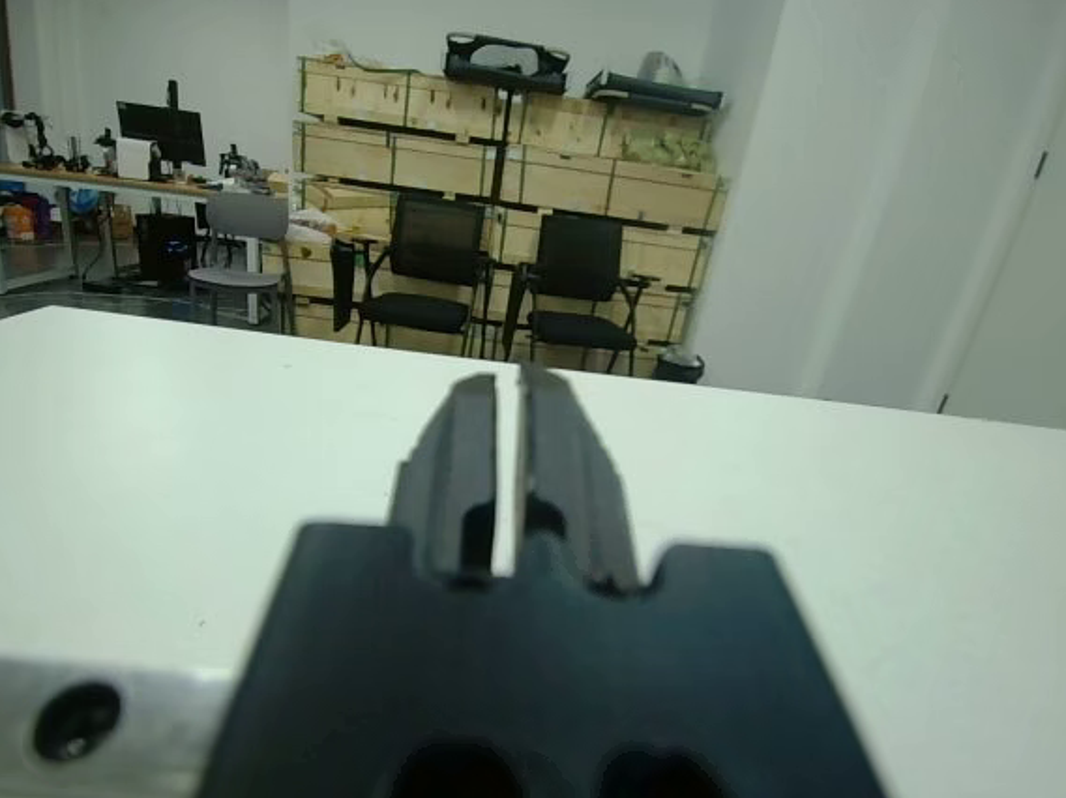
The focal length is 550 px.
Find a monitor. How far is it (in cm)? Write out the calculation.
Position in the image: (162, 135)
Edge pixels: (120, 131), (202, 138)
Span in pixels = √((202 - 120)² + (138 - 131)²) = 82 px
Actual span ≈ 46.3 cm
Depth = focal length × actual span / span in pixels = 550 × 46.3 / 82 = 310.5 cm
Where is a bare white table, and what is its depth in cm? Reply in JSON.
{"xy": [907, 523], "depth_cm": 40.3}
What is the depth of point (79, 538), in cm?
26.5
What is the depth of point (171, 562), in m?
0.259
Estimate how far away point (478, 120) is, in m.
2.699
